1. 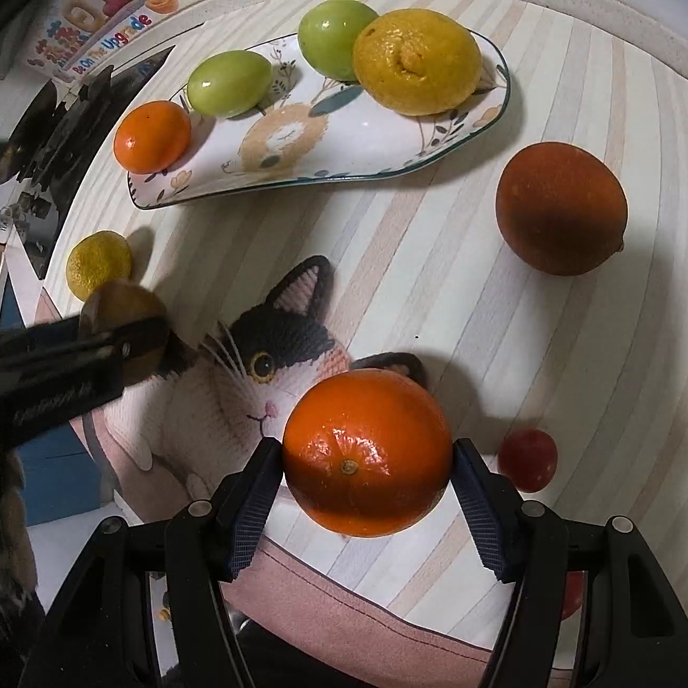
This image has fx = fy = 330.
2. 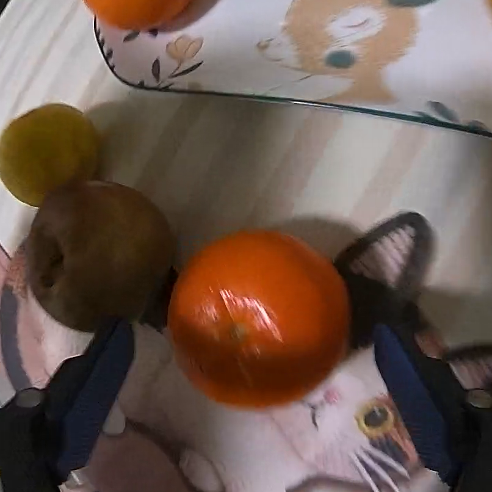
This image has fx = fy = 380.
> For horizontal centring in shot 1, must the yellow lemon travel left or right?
right
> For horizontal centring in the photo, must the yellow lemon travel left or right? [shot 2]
right
